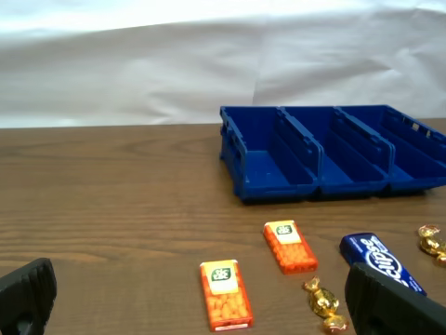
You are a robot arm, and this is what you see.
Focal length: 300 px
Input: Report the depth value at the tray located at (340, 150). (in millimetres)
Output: Roughly 505 millimetres
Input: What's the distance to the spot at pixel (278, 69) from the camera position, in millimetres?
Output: Roughly 606 millimetres
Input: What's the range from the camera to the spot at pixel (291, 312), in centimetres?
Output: Roughly 27.8 centimetres
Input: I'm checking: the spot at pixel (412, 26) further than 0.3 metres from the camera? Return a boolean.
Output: True
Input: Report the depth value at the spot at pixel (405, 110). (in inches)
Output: Roughly 28.0 inches
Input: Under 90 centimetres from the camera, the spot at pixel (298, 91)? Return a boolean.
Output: True
